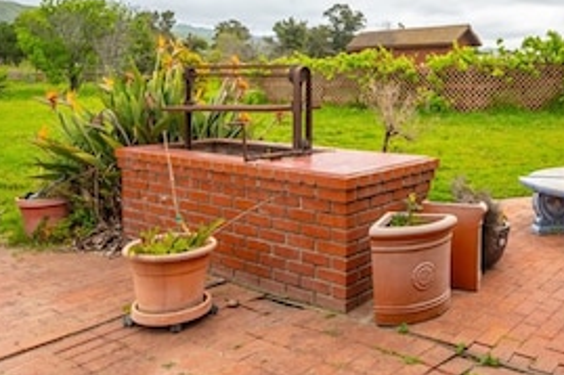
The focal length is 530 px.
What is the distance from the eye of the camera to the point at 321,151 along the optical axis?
4089 millimetres

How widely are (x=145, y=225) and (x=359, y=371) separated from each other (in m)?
2.50

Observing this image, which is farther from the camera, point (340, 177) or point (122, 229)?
point (122, 229)

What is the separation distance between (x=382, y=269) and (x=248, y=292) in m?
1.09

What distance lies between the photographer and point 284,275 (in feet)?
11.7

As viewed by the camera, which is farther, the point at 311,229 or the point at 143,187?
the point at 143,187

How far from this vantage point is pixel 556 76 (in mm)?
13011

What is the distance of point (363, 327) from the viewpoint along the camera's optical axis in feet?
10.1

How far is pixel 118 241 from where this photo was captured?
5.01 meters

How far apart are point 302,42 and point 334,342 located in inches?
1734

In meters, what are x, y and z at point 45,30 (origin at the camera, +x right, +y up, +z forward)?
(-9.93, 7.00, 24.05)

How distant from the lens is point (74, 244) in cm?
513

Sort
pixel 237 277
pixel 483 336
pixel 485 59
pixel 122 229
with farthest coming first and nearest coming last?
pixel 485 59 → pixel 122 229 → pixel 237 277 → pixel 483 336

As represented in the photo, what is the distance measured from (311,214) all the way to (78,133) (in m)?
2.95

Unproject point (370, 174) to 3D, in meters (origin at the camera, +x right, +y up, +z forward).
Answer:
(0.55, 0.09, 3.15)

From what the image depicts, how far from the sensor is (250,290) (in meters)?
3.79

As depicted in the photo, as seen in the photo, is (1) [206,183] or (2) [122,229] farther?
(2) [122,229]

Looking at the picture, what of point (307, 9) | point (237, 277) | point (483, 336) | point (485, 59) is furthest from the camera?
point (307, 9)

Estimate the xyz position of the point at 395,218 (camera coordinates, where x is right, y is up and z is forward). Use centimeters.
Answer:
(69, -17, 315)

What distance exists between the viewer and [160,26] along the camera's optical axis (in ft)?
157

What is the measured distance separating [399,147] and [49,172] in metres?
5.35

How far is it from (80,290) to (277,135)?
4218 millimetres

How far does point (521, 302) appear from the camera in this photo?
324 cm
